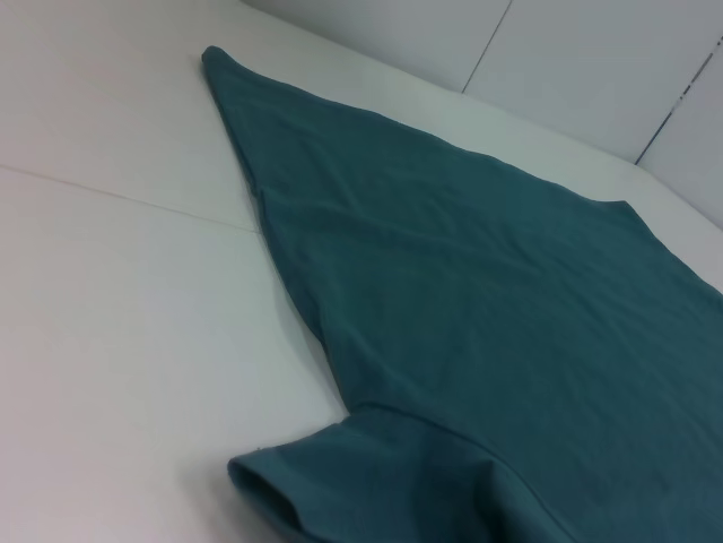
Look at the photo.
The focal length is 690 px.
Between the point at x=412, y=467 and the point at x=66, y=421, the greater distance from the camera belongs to the point at x=412, y=467.
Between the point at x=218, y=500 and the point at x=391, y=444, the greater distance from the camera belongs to the point at x=391, y=444.
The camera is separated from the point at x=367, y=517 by 24.5 centimeters.
